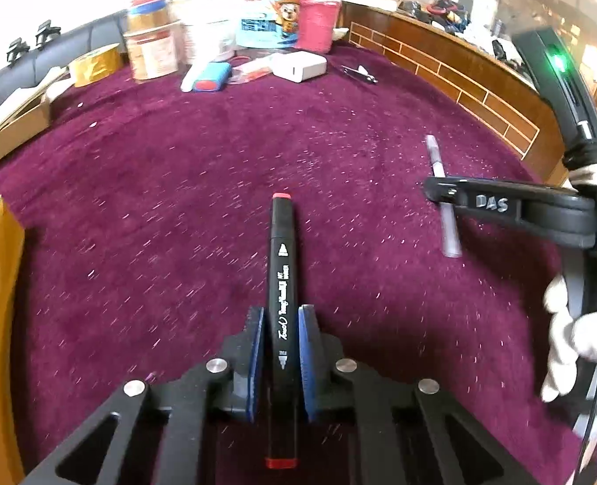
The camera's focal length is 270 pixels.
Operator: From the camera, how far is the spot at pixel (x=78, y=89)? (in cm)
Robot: 29.5 cm.
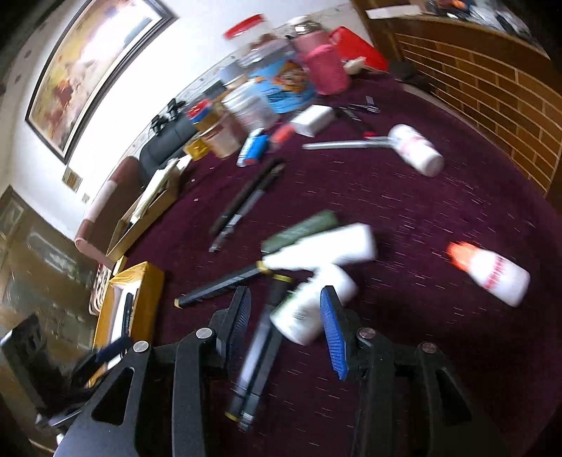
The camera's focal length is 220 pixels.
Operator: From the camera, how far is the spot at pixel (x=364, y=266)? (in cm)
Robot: 17.2 cm.
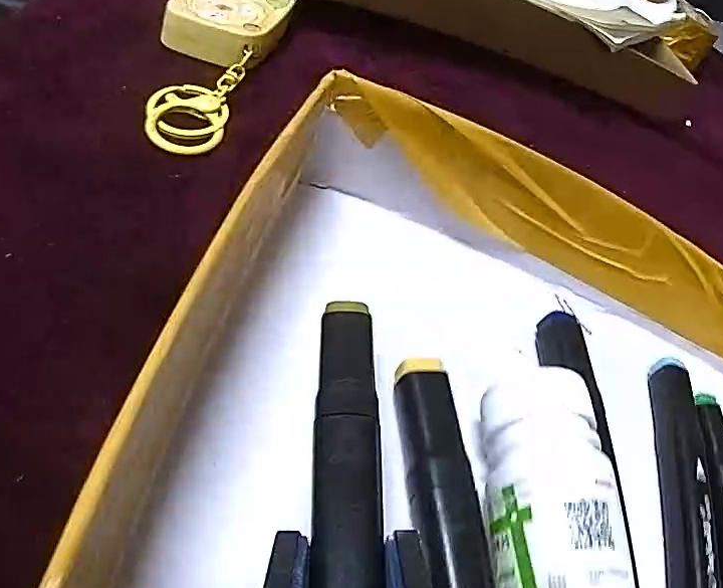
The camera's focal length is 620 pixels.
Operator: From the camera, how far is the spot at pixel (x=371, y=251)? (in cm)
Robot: 18.7 cm.
